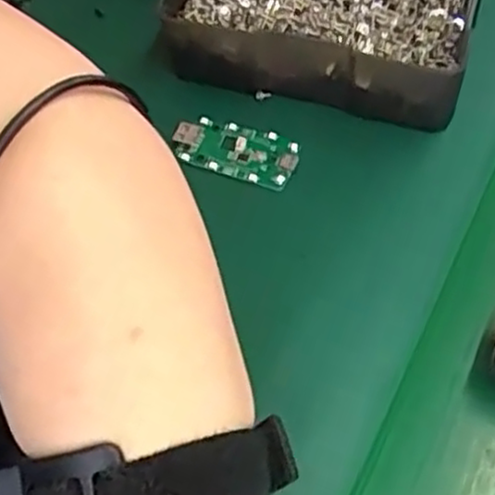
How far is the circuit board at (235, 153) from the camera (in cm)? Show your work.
Opposite edges: (173, 131), (297, 167)
Actual span ≈ 6.6 cm
Apparent span = √((297 - 173)² + (167 - 131)²) = 129 px
Focal length ≈ 700 px
Depth = focal length · actual span / apparent span = 700 · 6.6 / 129 = 35.8 cm
